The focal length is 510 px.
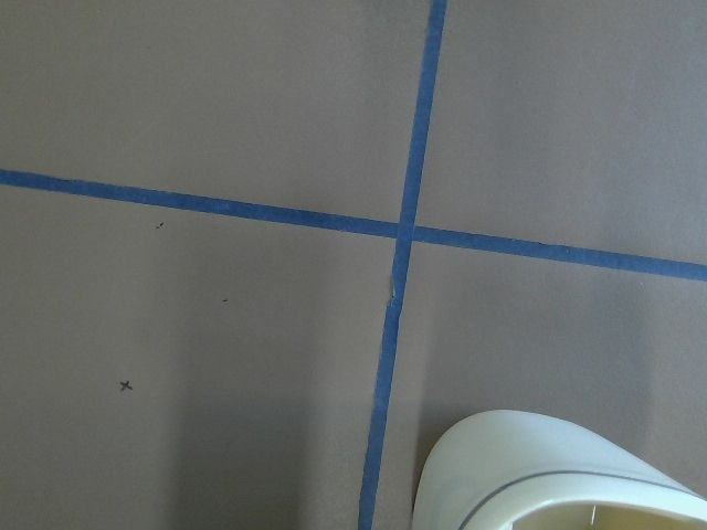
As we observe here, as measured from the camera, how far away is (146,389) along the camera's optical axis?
335 mm

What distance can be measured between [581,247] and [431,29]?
172mm

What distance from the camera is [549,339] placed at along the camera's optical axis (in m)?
0.33

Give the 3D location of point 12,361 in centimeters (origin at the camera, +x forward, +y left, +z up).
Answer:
(33.7, 22.7, -6.5)

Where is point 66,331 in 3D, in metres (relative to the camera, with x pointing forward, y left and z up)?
(0.336, 0.190, -0.045)

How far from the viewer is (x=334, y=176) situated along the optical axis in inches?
13.12

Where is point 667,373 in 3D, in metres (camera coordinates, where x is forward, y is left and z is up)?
(0.328, -0.201, -0.071)

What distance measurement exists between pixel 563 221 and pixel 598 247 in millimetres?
28

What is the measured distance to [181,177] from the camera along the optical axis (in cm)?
33.6

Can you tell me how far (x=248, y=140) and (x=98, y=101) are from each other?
0.10 metres

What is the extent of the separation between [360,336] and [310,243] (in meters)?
0.07

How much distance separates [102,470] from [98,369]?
0.219 ft

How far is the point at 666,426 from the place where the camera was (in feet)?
1.07

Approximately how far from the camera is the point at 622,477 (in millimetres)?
203

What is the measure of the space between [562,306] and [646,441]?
10.2 centimetres

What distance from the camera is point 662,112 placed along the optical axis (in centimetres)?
32.9

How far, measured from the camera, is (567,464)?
0.21 m

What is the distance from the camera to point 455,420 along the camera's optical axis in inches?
12.99
